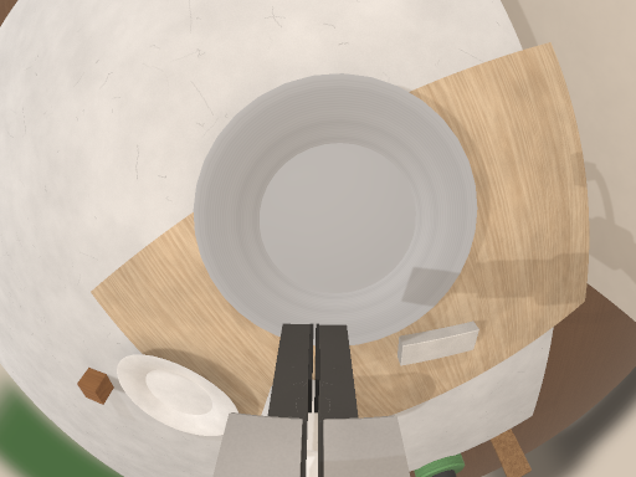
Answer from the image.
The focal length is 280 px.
Out of the plate seen at (336, 208) and the block seen at (436, 343), closest to the camera is the plate.
The actual distance between the plate seen at (336, 208) and point (80, 183) is close to 200 millimetres.
Looking through the camera, point (342, 27) is about 128 millimetres away.
Of point (463, 333) and point (252, 57), the more distant from the viewpoint is point (463, 333).
